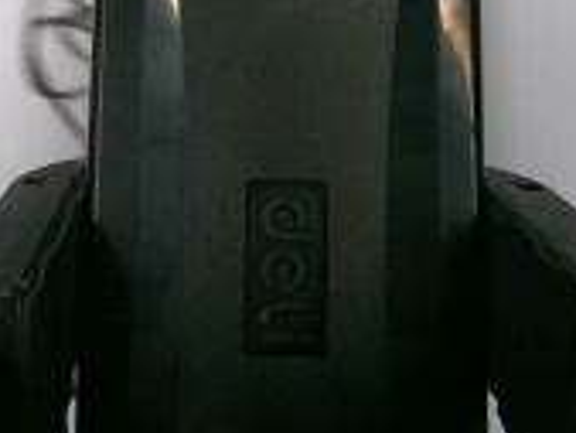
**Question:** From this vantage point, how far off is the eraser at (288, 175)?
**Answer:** Roughly 0.078 m from the viewpoint.

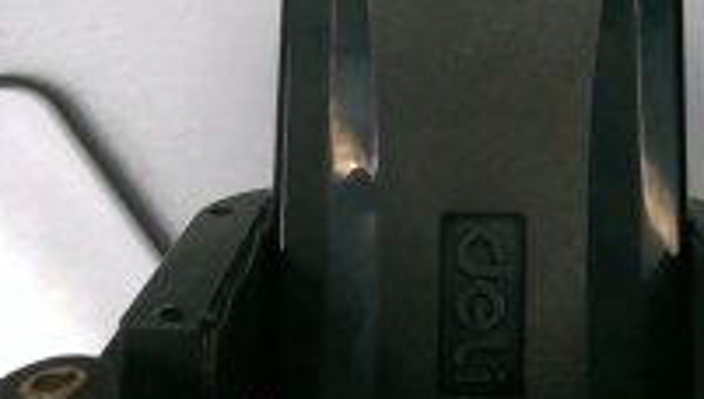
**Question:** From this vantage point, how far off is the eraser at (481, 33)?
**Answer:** Roughly 0.079 m from the viewpoint.

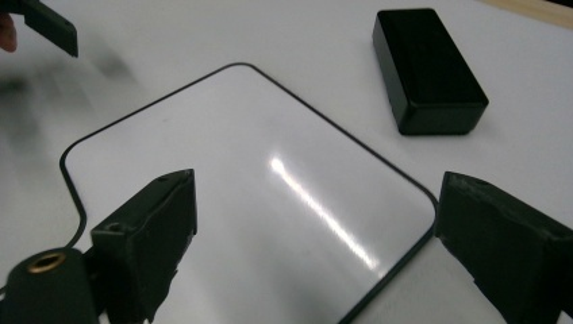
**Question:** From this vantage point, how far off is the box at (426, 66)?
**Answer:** Roughly 0.201 m from the viewpoint.

